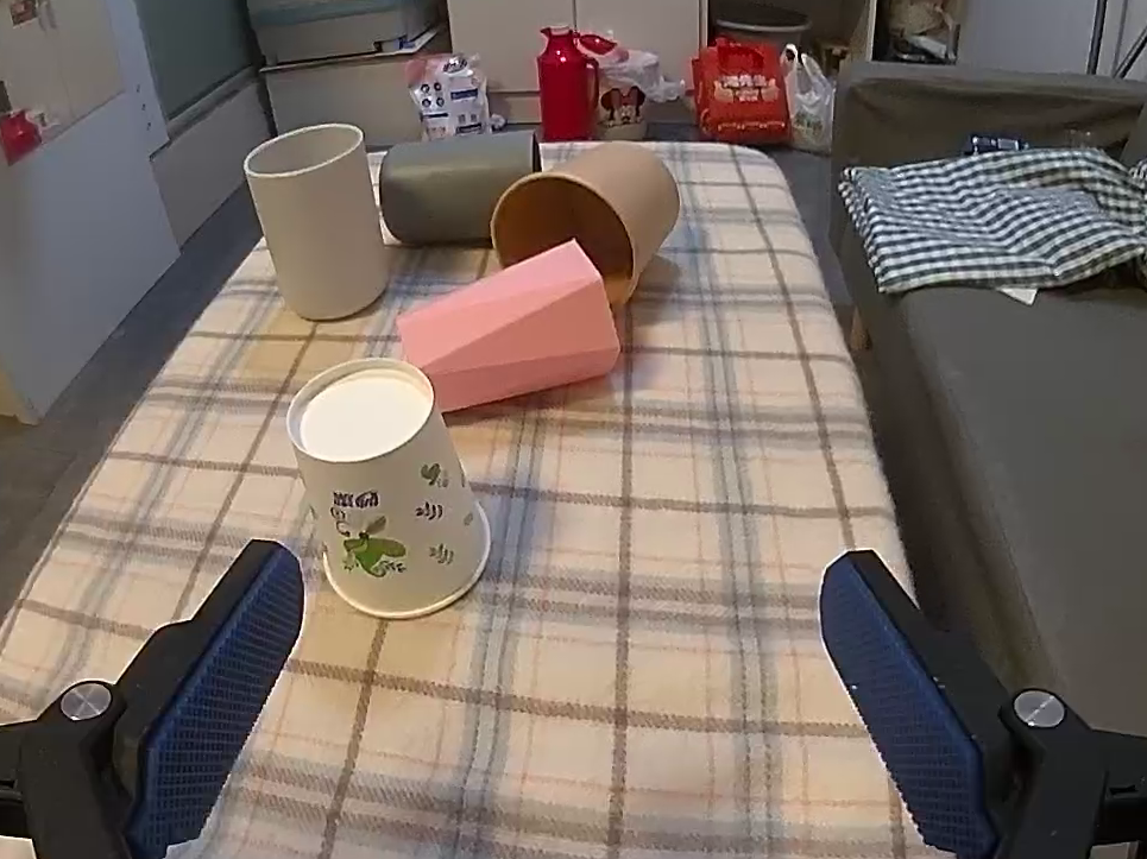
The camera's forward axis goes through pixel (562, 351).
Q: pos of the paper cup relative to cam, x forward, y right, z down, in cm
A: (23.8, -5.8, 4.6)
